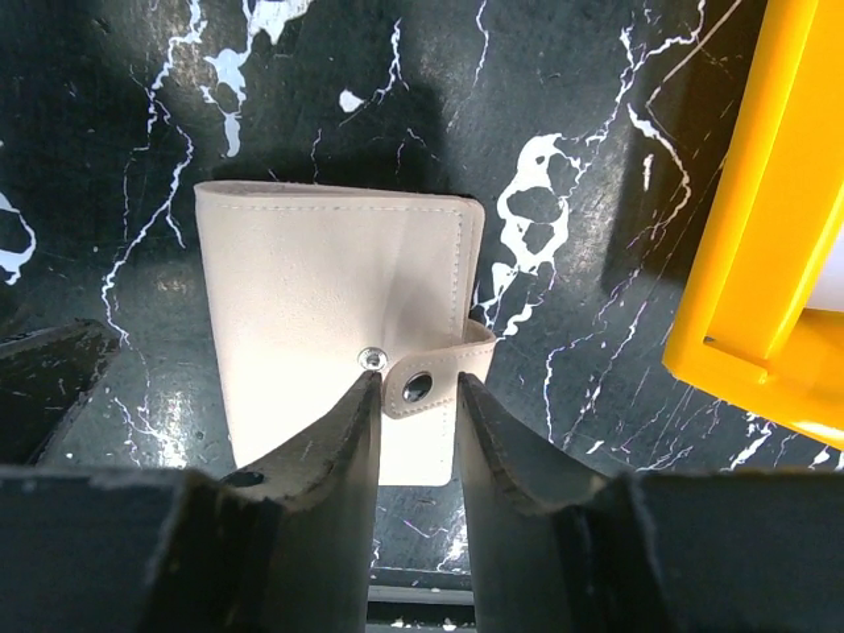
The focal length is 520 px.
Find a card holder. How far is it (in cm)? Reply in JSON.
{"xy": [335, 282], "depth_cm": 14.6}
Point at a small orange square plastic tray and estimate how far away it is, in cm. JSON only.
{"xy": [748, 343], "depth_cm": 14.2}
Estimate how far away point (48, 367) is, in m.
0.11
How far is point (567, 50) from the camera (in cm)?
13.7
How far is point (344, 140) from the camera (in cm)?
14.2
